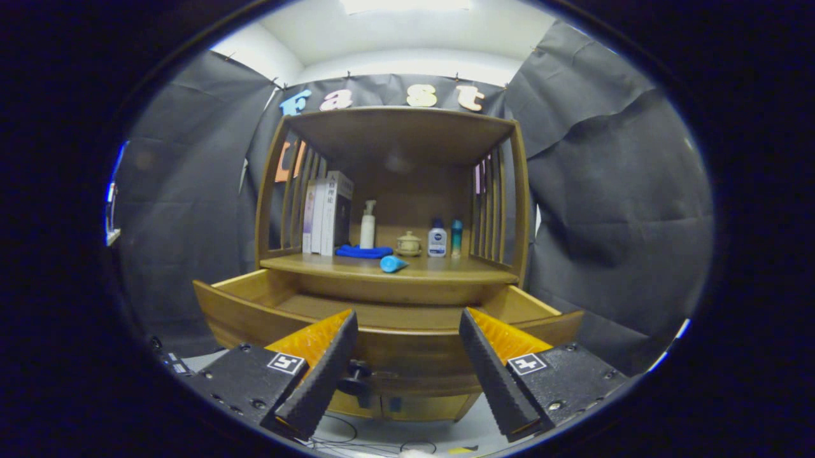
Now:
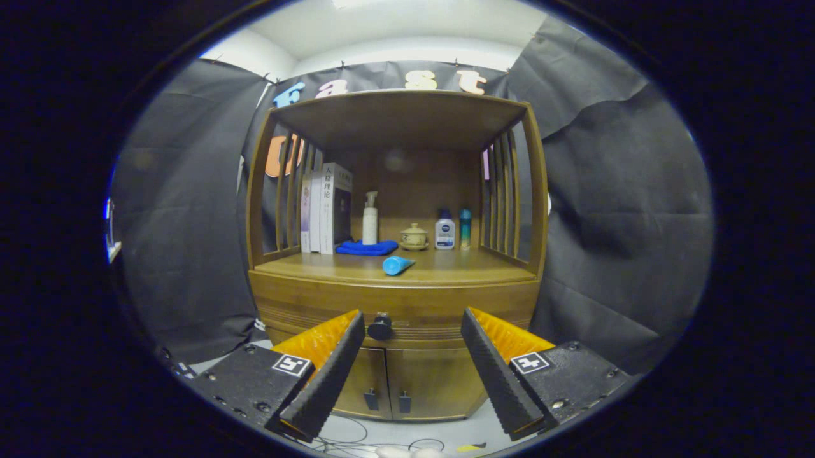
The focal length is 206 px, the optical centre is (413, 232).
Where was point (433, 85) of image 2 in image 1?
[433, 100]
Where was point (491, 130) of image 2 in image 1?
[482, 145]
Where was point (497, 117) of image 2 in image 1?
[488, 134]
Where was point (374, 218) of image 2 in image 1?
[372, 225]
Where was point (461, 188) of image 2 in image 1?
[453, 200]
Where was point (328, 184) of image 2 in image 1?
[331, 190]
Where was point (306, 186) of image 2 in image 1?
[311, 191]
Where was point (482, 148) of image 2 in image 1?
[475, 163]
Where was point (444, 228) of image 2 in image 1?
[437, 236]
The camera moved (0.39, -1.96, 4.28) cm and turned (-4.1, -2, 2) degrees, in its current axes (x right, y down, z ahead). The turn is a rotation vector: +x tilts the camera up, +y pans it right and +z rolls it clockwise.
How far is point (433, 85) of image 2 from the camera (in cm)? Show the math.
Same point in image 1: (433, 100)
Lens distortion: too large to triangulate
Estimated depth: about 91.2 cm
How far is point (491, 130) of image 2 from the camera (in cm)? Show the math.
Same point in image 1: (482, 145)
Lens distortion: too large to triangulate
Estimated depth: about 43.0 cm
